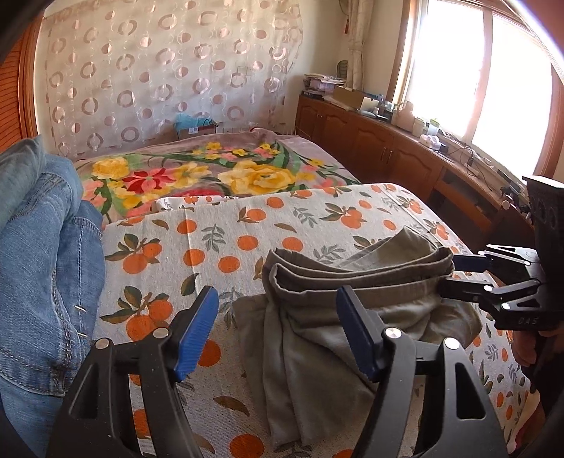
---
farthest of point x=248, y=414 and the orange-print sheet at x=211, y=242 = the orange-print sheet at x=211, y=242
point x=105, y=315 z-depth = 127 millimeters
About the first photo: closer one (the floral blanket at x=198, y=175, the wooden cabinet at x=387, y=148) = the floral blanket
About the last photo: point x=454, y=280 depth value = 134 millimeters
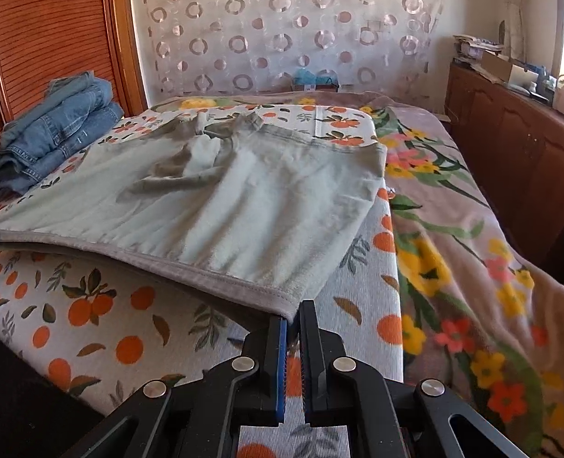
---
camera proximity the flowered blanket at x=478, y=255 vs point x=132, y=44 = the flowered blanket at x=478, y=255
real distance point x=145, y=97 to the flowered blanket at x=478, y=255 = 2597 millimeters
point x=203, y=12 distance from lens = 1636 millimeters
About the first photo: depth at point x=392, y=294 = 134 millimeters
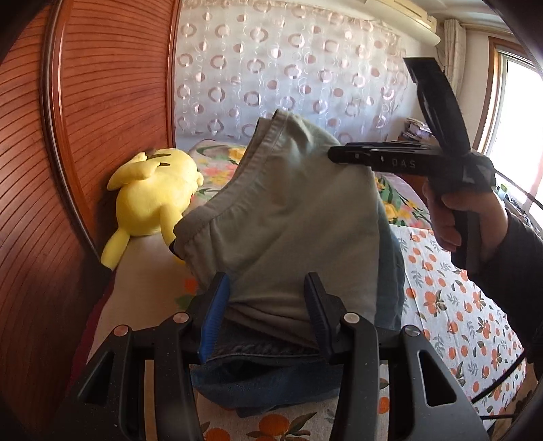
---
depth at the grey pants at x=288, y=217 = 143 millimeters
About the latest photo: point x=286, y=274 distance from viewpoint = 122 millimeters
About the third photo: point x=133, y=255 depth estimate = 459 millimeters
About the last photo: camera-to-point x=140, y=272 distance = 433 millimeters
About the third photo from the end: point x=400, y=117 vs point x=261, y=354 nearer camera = point x=261, y=354
